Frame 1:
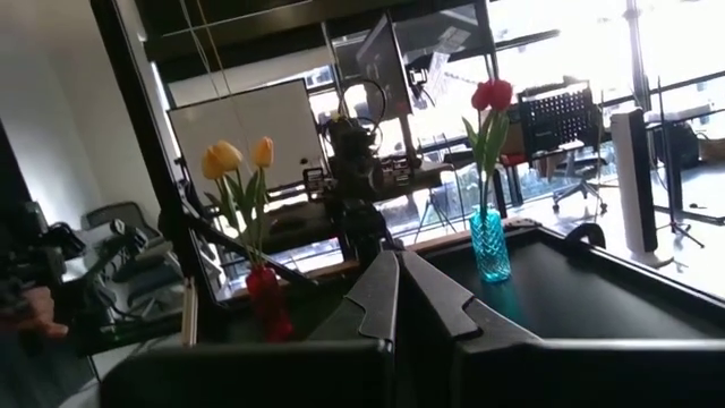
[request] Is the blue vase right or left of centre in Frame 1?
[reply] right
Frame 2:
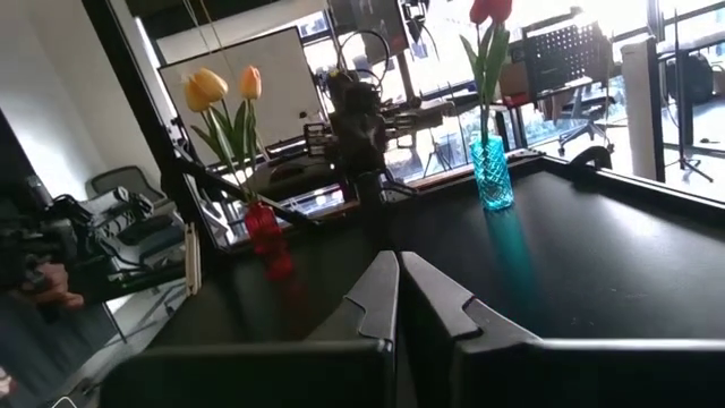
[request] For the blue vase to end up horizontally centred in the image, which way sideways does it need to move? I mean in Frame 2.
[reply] left
